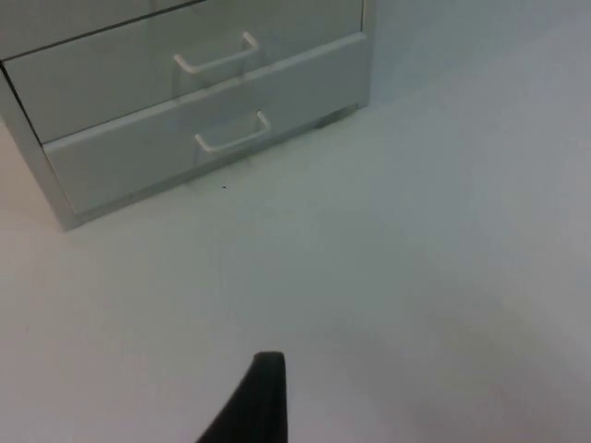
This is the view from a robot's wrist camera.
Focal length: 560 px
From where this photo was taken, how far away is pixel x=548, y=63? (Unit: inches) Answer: 26.9 in
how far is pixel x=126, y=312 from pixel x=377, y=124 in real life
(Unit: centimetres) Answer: 32.7 cm
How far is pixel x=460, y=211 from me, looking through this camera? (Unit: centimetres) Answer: 52.9 cm
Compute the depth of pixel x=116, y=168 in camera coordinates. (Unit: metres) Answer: 0.502 m
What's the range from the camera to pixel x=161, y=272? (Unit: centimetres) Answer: 49.0 cm
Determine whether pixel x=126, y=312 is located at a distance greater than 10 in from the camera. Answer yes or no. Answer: yes
